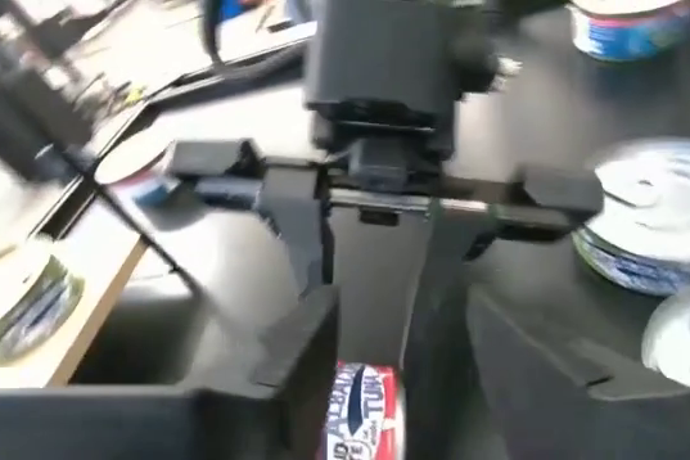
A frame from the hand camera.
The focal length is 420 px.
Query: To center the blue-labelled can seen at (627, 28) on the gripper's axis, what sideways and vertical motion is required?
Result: right 18.9 cm and up 9.5 cm
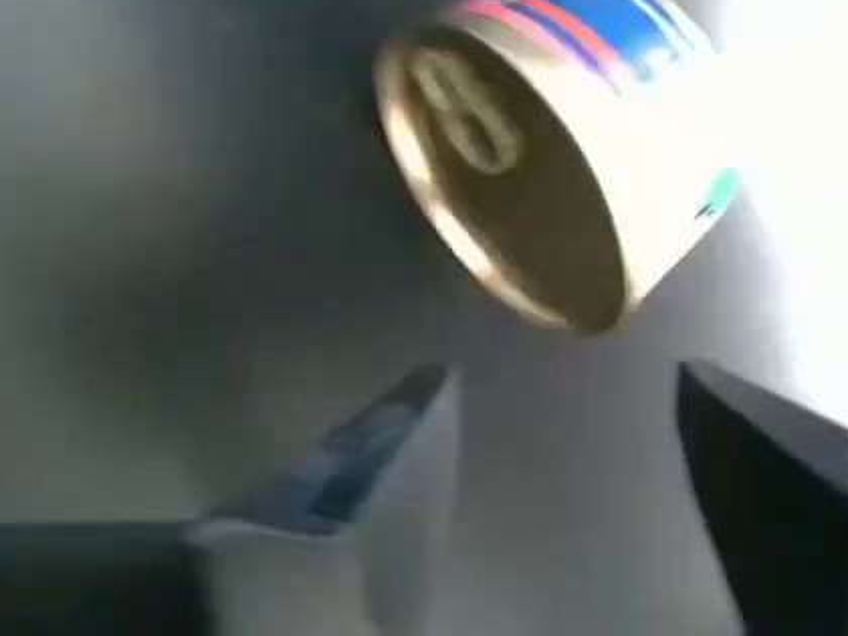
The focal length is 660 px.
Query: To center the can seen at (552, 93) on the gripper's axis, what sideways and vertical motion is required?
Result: left 0.2 cm and up 4.4 cm
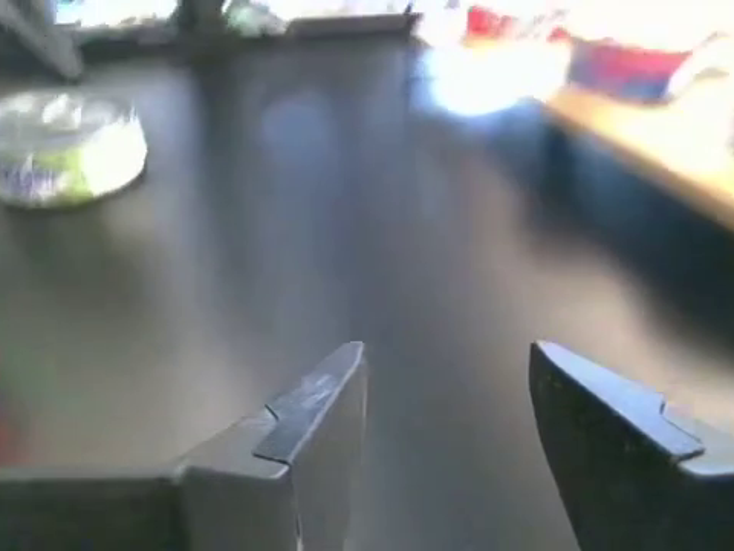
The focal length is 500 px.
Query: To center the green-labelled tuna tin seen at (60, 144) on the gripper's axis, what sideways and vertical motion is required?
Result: left 20.1 cm and up 2.9 cm
